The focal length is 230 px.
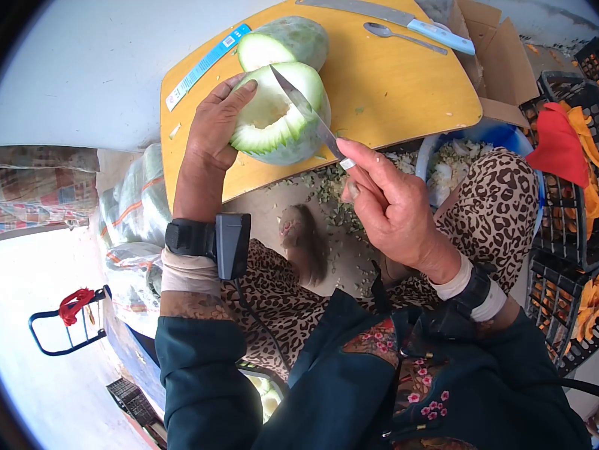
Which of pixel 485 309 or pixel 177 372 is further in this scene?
pixel 485 309

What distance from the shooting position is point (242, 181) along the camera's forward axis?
1.204 feet

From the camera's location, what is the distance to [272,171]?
1.148 ft

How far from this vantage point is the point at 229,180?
0.37m

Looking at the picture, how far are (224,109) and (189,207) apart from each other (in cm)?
10.8

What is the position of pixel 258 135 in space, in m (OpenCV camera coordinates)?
(-0.044, -0.093, 0.223)

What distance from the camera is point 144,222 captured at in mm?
572

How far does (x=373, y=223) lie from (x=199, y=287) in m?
0.18

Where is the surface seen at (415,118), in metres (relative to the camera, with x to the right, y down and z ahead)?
(0.162, -0.154, 0.273)

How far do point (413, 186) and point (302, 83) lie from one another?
15.7cm

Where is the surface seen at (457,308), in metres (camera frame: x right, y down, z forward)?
(0.173, 0.092, 0.198)

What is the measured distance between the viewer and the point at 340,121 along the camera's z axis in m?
0.31

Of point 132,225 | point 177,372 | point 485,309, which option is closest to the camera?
point 177,372

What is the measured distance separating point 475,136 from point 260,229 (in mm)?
688

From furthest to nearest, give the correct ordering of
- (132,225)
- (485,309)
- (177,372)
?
(132,225), (485,309), (177,372)

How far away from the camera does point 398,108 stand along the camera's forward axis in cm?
28.0

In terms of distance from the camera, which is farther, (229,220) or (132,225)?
(132,225)

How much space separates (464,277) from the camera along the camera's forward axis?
0.19 m

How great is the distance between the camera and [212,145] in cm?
21.8

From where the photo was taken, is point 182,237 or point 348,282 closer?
point 182,237

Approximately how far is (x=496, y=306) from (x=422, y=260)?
0.13m

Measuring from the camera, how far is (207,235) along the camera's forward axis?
231mm

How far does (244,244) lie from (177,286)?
0.281 ft
